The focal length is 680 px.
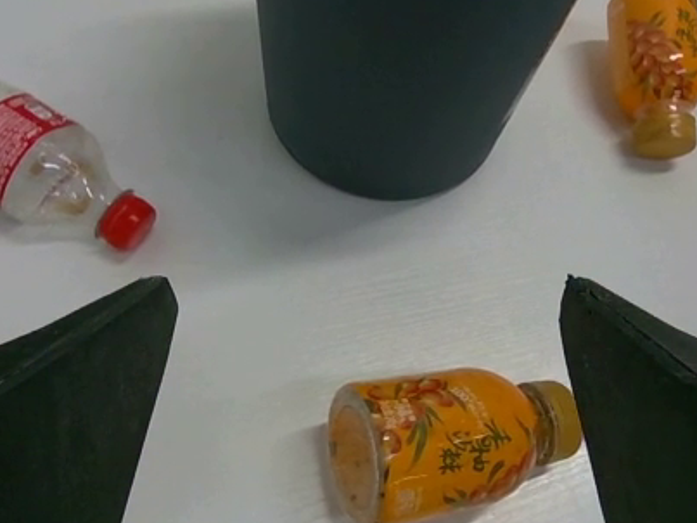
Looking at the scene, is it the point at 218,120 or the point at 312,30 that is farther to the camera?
the point at 218,120

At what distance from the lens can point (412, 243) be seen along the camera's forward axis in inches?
15.88

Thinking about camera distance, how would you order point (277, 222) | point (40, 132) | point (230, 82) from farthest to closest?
point (230, 82)
point (277, 222)
point (40, 132)

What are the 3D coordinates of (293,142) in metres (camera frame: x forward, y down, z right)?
(0.407, -0.072, -0.033)

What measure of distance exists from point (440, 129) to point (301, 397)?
6.18 inches

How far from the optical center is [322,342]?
372 mm

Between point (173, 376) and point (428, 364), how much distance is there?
0.436 ft

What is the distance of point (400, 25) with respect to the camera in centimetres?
28.3

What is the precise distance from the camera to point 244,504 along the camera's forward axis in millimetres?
333

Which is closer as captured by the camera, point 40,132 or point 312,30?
point 312,30

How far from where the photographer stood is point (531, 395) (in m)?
0.332

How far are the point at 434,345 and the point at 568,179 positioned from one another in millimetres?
150

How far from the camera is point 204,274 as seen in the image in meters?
0.383

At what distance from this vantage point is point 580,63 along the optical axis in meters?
0.483

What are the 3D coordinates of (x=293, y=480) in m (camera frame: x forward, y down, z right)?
(0.340, 0.105, -0.026)

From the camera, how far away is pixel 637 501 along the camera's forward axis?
0.346 ft

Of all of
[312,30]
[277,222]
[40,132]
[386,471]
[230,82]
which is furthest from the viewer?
[230,82]

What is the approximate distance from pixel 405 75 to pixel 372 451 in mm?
168

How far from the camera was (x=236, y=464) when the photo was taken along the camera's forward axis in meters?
0.341

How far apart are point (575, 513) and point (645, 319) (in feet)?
0.874

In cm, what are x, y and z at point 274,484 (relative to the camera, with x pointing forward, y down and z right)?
(33.8, 10.6, -3.5)

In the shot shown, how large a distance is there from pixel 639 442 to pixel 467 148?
0.967 ft

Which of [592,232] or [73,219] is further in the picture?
[592,232]
